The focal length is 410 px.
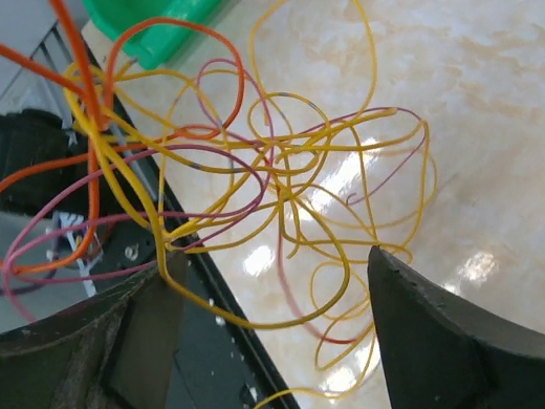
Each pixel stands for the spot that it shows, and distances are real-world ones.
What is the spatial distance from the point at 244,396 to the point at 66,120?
0.41 m

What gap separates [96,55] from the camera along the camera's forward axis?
1.739ft

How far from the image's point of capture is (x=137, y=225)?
1.372 feet

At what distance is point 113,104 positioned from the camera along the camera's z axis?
1.615 ft

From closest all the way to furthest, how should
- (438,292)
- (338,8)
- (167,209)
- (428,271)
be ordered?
1. (438,292)
2. (428,271)
3. (338,8)
4. (167,209)

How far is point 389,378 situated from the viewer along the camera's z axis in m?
0.12

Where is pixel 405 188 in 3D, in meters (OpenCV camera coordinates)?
(0.097, -0.012, 0.297)

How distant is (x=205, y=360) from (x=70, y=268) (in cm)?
20.9

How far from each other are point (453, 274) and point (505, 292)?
0.107 ft

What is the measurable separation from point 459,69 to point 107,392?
0.992 feet

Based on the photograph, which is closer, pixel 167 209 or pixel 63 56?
pixel 167 209

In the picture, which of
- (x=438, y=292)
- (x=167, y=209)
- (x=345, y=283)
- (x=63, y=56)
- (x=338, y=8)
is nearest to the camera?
(x=438, y=292)

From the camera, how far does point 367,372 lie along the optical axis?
286mm

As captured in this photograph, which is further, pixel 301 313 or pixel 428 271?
pixel 301 313

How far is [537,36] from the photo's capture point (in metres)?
0.27

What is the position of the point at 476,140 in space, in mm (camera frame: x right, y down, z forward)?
(141, -45, 277)

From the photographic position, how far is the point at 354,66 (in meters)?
0.34

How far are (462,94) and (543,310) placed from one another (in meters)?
0.15

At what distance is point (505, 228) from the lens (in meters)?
0.26

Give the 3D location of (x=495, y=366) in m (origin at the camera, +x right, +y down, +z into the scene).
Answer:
(0.033, 0.024, 0.060)

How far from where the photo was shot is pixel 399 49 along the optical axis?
1.047ft

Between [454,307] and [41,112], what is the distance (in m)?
0.38

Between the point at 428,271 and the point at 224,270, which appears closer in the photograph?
the point at 428,271
